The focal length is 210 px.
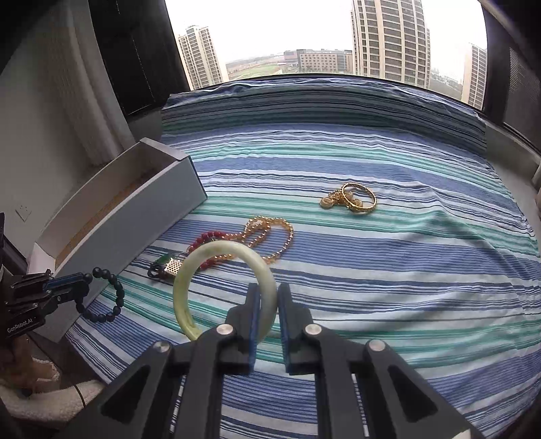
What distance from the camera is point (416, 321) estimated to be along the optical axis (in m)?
0.190

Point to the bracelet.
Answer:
[112,297]

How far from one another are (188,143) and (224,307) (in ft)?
1.876

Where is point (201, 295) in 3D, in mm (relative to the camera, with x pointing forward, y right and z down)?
(268, -93, 86)

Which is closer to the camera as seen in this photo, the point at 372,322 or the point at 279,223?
the point at 372,322

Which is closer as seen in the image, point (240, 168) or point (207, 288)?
point (207, 288)

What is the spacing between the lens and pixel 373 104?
468 millimetres

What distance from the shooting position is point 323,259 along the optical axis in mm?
274

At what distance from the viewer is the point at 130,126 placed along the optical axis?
2.409 feet

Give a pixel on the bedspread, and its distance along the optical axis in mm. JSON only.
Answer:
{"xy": [405, 270], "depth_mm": 238}

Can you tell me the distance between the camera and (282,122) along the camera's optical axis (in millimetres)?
586

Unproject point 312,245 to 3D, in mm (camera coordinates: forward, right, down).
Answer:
(291, 63, 18)

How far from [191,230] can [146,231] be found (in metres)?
0.085

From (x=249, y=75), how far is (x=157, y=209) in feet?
2.190

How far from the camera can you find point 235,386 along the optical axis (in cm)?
18.6

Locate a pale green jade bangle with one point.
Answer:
(189, 270)

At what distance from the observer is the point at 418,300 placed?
0.685 ft

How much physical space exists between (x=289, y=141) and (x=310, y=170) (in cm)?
14.5

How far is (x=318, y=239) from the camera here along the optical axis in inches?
11.67

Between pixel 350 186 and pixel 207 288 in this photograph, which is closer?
pixel 207 288
